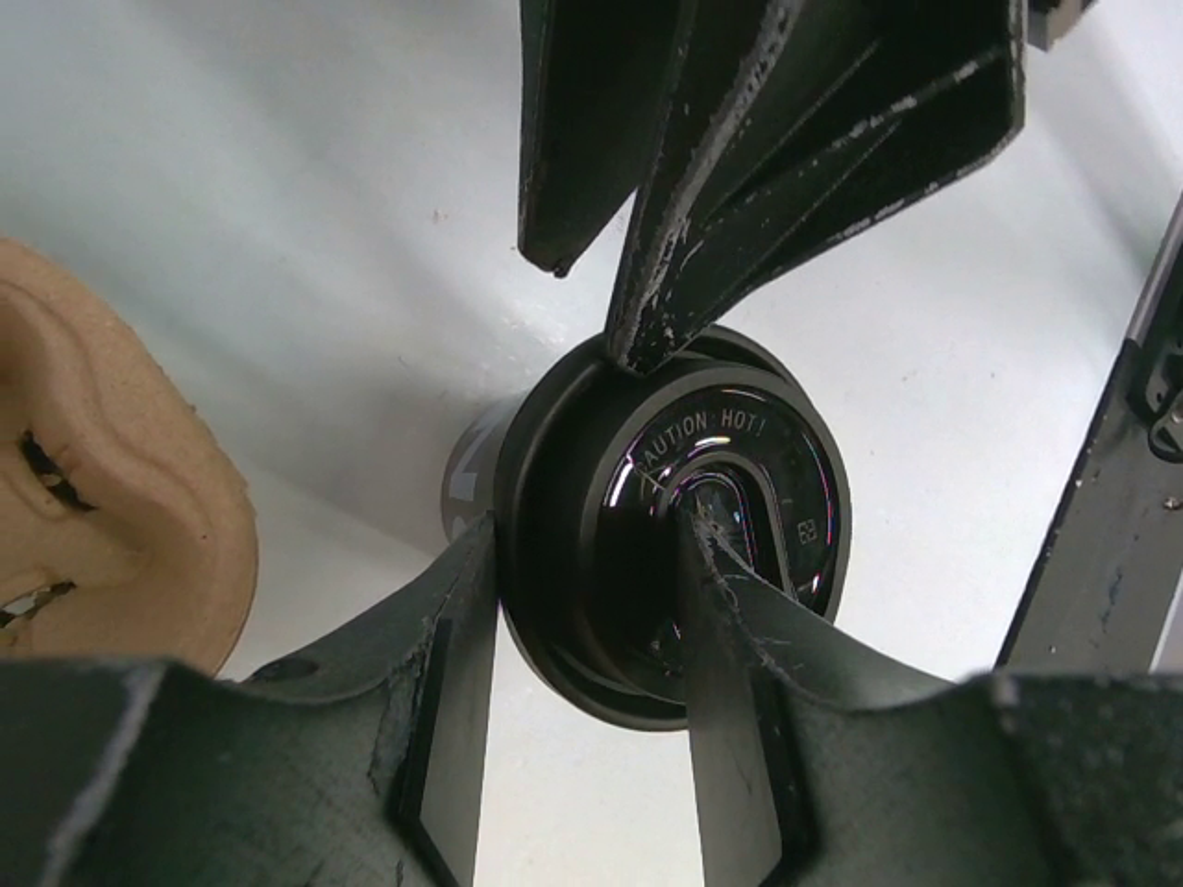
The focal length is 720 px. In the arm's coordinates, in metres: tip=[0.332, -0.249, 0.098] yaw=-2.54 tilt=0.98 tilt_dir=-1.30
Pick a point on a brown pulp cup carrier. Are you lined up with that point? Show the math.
Brown pulp cup carrier: at (130, 546)
Going straight down, the gripper lands at: (589, 534)
Error right in the picture ~ -0.089 m
Error up in the picture ~ -0.004 m
Picture right, in the arm's axes = (cos(yaw), sin(yaw)) = (cos(-2.54), sin(-2.54)) = (-0.824, -0.566)
Picture up, in the arm's axes = (-sin(yaw), cos(yaw)) = (0.566, -0.824)
Move = error right * picture right + error up * picture up = -0.089 * (-0.824, -0.566) + (-0.004) * (0.566, -0.824) = (0.071, 0.054) m
Goal = tip + move = (0.332, -0.249) + (0.071, 0.054) = (0.403, -0.195) m
Distance to move = sqrt(0.071**2 + 0.054**2) = 0.089 m
Lined up (within 0.02 m)? 0.089 >= 0.02, so no
